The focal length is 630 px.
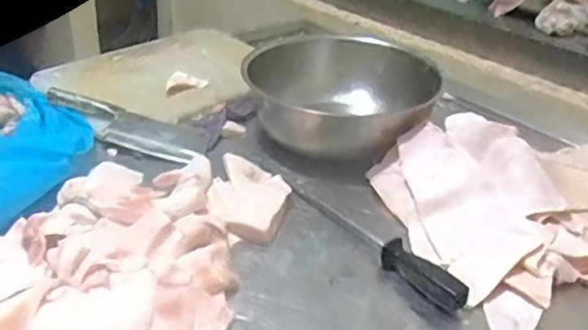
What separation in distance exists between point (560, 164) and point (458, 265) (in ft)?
1.011

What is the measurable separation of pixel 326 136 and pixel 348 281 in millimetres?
267

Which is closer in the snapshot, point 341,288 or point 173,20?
point 341,288

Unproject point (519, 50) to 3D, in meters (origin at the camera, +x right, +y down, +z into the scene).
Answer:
(0.602, -0.305, 1.672)

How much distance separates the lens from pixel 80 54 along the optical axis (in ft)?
8.386

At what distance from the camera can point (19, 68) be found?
2.523m

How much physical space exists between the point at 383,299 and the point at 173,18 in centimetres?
225.5

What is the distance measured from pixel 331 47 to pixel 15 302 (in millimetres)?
690

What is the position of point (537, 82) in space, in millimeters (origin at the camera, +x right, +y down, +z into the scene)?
(628, -213, 1622)

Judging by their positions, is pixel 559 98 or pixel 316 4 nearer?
pixel 559 98

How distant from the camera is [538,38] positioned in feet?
5.382

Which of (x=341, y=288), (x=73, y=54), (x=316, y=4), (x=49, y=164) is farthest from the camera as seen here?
(x=73, y=54)

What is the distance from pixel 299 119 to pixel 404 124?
0.530 feet

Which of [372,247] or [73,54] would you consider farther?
[73,54]

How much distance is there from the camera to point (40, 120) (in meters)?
1.016

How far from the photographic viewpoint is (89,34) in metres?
2.544

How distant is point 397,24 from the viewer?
6.324 ft

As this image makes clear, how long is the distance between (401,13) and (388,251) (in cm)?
127.9

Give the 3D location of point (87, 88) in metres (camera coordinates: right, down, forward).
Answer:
(-0.365, -0.136, 1.110)

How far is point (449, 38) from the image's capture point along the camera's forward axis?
71.66 inches

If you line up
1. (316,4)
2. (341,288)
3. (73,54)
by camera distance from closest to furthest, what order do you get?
1. (341,288)
2. (316,4)
3. (73,54)

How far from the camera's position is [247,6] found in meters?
2.224

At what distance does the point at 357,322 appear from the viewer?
0.717 metres
